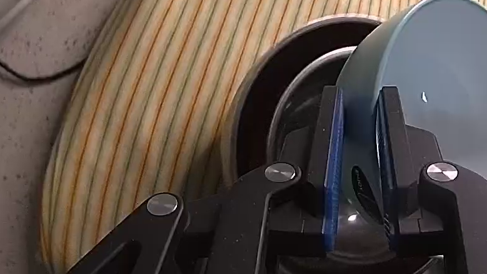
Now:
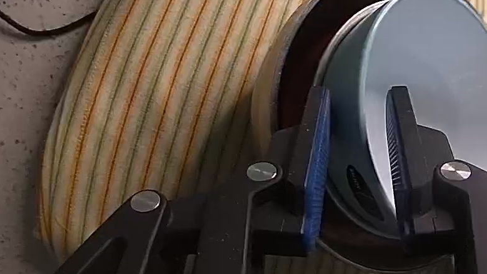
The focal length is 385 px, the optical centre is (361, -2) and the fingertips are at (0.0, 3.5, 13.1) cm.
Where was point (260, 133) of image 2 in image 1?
[227, 173]
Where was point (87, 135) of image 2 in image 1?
[80, 171]
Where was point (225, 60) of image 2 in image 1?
[201, 104]
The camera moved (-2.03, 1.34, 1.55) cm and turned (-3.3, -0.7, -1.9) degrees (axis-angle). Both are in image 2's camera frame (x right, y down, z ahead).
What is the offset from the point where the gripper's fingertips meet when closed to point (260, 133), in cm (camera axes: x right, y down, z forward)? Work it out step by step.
Same point in image 1: (227, 173)
Lens distortion: too large to triangulate
Depth by eye ≈ 13.2 cm
Right of the camera ≈ -3.7 cm
Down from the camera ≈ 4.9 cm
Offset = (right, down, depth) - fingertips = (-3.7, 4.9, 13.2) - (0.0, 3.5, 13.1) = (-3.7, 1.4, 0.1) cm
Between the fingers? maybe
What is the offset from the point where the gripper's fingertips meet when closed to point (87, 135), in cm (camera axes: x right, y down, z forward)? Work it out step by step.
Same point in image 1: (80, 171)
Lens distortion: too large to triangulate
Depth by eye ≈ 13.6 cm
Right of the camera ≈ -12.7 cm
Down from the camera ≈ 6.3 cm
Offset = (right, down, depth) - fingertips = (-12.7, 6.3, 13.6) - (0.0, 3.5, 13.1) = (-12.7, 2.8, 0.5) cm
Between the fingers? no
